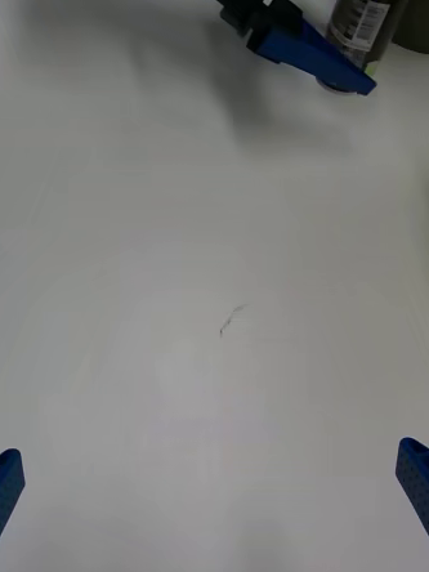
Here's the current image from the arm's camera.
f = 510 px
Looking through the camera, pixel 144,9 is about 437mm away.
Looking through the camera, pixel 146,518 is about 278mm away.
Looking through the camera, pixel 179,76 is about 417mm away.
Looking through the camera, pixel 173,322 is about 331mm away.
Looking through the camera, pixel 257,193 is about 383mm away.
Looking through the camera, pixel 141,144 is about 385mm away.
